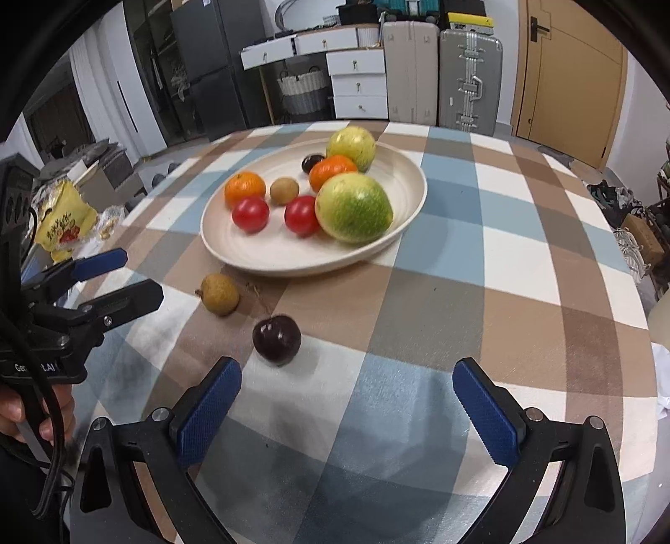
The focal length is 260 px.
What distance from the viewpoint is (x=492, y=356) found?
146 millimetres

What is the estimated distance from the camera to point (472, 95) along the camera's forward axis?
1096 mm

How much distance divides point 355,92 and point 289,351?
183.2cm

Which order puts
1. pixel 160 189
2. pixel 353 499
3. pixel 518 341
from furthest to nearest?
pixel 160 189
pixel 518 341
pixel 353 499

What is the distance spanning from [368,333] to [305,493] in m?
0.11

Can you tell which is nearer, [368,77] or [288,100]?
[368,77]

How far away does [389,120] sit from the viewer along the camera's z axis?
4.837ft

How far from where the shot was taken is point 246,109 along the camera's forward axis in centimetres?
165.0

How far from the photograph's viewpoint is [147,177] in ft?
6.47

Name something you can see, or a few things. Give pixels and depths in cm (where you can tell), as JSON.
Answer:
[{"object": "brown-yellow fruit", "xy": [220, 294], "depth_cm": 17.0}, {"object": "yellow snack bag", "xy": [63, 218]}, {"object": "cream plate", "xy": [258, 255], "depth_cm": 21.7}, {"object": "dark cherry", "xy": [277, 338], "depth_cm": 14.5}]

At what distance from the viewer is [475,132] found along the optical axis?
1.30 meters

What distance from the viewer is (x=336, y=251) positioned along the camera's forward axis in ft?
0.69

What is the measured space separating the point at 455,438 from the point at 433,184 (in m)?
0.25

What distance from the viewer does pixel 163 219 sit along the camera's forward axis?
301 millimetres

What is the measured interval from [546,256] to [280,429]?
260 millimetres

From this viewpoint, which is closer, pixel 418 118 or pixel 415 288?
pixel 415 288

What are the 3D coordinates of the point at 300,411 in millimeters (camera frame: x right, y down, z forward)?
(-29, 74, 141)

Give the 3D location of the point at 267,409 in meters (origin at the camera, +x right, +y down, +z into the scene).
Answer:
(-0.050, 0.075, 0.143)
